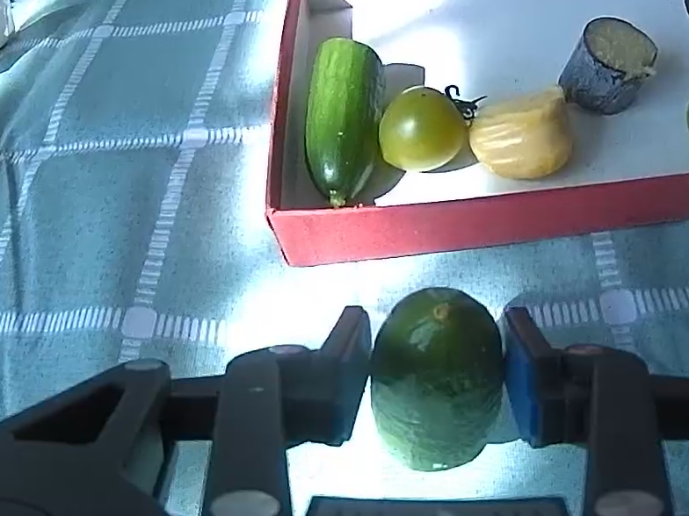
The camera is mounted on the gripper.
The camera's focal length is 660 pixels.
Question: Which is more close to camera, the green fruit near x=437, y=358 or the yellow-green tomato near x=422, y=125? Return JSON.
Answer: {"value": "green fruit"}

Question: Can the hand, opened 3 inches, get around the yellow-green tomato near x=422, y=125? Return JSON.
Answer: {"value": true}

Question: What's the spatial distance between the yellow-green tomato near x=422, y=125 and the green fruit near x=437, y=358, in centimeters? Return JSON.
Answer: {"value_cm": 13.6}

